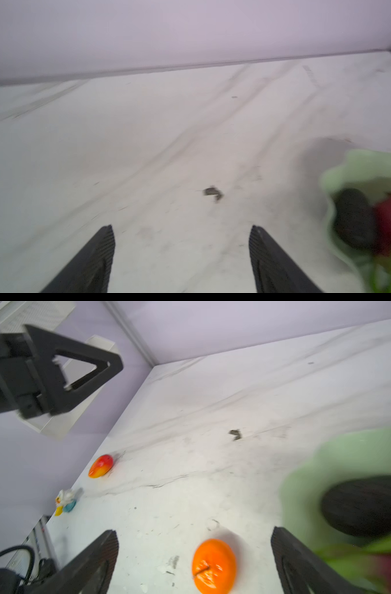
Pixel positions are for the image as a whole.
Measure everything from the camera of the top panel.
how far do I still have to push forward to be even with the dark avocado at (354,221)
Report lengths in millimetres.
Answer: The gripper's remaining advance to be level with the dark avocado at (354,221) is 121 millimetres.
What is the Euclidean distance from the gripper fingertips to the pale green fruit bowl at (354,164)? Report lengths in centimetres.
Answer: Right now, the pale green fruit bowl at (354,164) is 35.6 centimetres from the gripper tips.
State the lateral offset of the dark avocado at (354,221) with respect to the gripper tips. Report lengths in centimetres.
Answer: The lateral shift required before the jaws line up with the dark avocado at (354,221) is 23.8 centimetres right.
